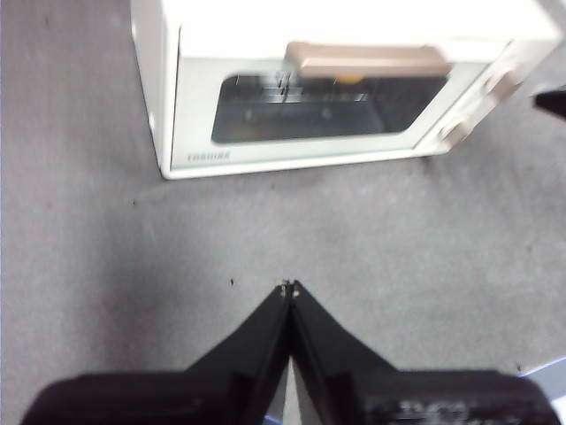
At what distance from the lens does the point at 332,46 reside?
0.289 meters

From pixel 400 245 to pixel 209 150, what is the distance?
242 mm

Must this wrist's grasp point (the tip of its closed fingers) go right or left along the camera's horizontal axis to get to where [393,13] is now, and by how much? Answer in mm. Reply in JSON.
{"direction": "right", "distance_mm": 78}

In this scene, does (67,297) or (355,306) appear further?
(355,306)

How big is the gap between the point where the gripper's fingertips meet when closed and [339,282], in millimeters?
303

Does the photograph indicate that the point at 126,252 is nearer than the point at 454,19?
No

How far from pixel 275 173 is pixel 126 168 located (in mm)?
160

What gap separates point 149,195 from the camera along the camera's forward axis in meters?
0.406

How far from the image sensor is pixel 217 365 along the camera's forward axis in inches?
3.16

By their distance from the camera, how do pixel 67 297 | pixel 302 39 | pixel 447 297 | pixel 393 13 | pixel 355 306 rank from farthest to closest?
pixel 447 297, pixel 355 306, pixel 67 297, pixel 393 13, pixel 302 39

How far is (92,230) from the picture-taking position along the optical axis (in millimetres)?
372

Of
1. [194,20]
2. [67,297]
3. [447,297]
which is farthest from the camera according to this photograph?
[447,297]

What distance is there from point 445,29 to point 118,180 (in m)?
0.326

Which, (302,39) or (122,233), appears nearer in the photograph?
(302,39)

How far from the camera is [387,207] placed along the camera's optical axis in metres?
0.487

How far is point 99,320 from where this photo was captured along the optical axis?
0.339 metres

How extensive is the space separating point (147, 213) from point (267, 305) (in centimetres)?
31.6

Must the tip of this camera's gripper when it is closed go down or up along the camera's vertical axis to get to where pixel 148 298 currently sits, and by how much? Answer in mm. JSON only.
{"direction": "down", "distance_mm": 47}

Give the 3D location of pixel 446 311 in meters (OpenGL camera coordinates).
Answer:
(0.170, -0.107, -0.440)

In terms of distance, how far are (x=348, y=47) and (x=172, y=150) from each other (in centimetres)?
17.4

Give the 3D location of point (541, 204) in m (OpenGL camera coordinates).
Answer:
(0.357, 0.012, -0.571)

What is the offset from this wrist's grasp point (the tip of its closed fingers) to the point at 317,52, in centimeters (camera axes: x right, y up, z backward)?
(1.8, 14.1, -15.6)

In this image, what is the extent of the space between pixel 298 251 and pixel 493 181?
0.321 metres

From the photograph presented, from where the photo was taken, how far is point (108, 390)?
54mm

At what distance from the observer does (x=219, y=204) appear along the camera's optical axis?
16.66 inches

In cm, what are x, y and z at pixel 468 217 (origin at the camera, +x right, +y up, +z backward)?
(22.9, -0.6, -51.7)

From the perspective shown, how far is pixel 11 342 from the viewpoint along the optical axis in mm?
313
